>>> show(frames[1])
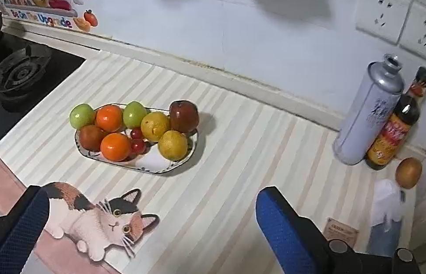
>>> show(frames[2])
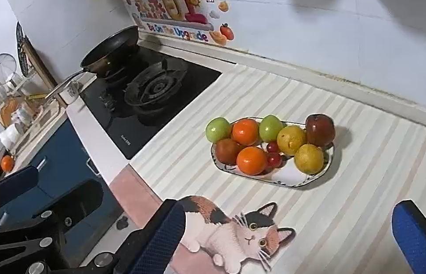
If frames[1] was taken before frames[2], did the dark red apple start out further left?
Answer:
Yes.
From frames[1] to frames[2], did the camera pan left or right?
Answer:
Left.
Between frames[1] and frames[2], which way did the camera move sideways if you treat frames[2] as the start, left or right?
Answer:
Right.
